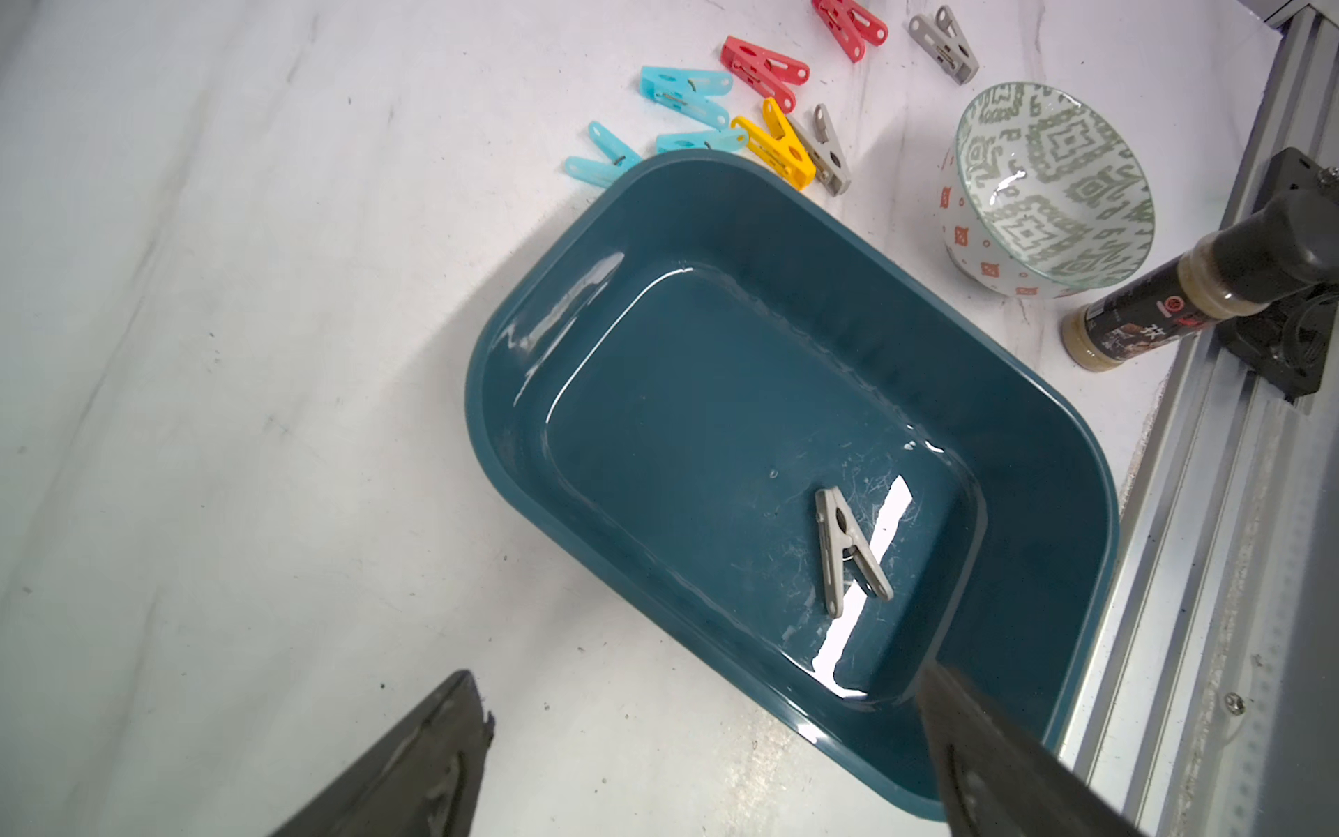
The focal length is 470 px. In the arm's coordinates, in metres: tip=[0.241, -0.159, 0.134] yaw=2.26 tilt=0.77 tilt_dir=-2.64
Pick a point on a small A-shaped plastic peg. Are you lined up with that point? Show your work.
Small A-shaped plastic peg: at (843, 551)
Spot straight below the gripper: (635, 619)
Gap right in the picture: about 0.098 m
Gap up in the picture: about 0.027 m
Picture right, in the arm's axes = (cos(yaw), sin(yaw)) = (cos(2.26), sin(2.26)) = (-0.636, 0.772)
Picture up, in the arm's axes = (-sin(yaw), cos(yaw)) = (-0.772, -0.636)
Move = gap right * picture right + gap up * picture up = 0.098 * (-0.636, 0.772) + 0.027 * (-0.772, -0.636) = (-0.083, 0.058) m
Goal = tip + move = (0.241, -0.159) + (-0.083, 0.058) = (0.158, -0.101) m
Distance to move = sqrt((-0.083)^2 + 0.058^2) = 0.101 m
Lined up (within 0.02 m)? 0.101 >= 0.02, so no
